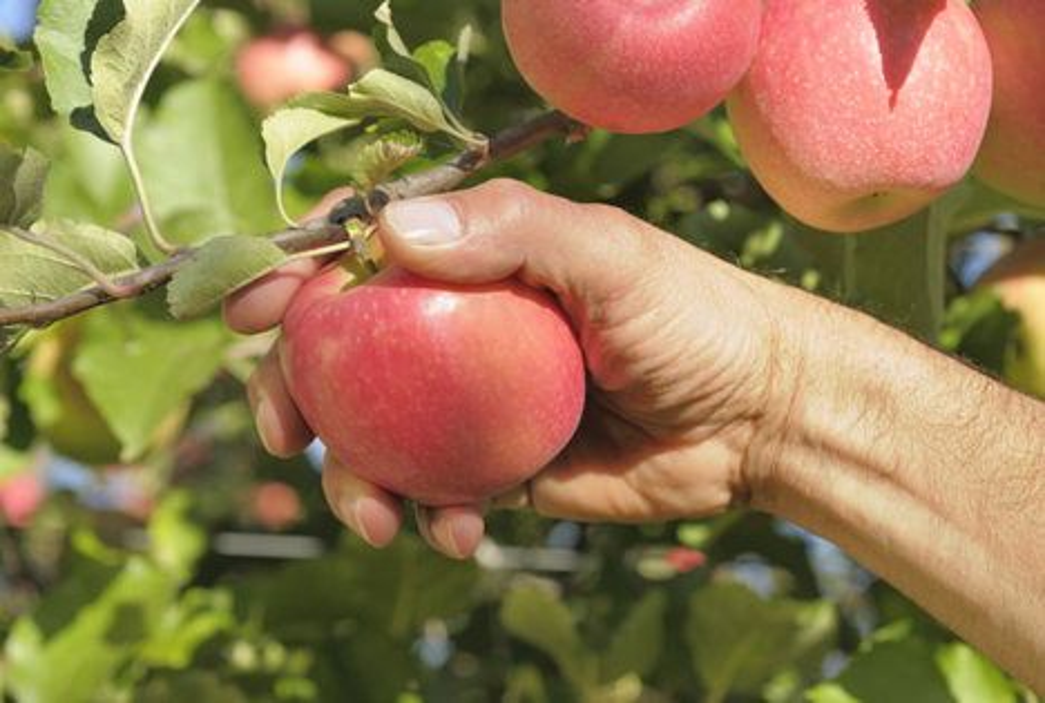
> please estimate depth for pixel (903,371)
1. 71.3 centimeters 2. 144.1 centimeters
1.
> the depth at pixel (1026,14)?
1. 21.6 centimeters 2. 37.4 centimeters 3. 64.6 centimeters
3.
> What's the distance to the blurred apple in background @ (289,68) from the camera position?
1. 103.4 centimeters 2. 50.6 centimeters 3. 24.7 centimeters
1.
> Relative to the camera, is pixel (465,409) nearer than pixel (56,364)?
1. Yes 2. No
1.
> distance pixel (465,409) and the blurred apple in background @ (289,68)
1. 24.2 centimeters 2. 48.6 centimeters
2.
> Please determine how far apart pixel (56,364) and pixel (1026,14) are.
1. 23.9 centimeters 2. 48.9 centimeters
2.
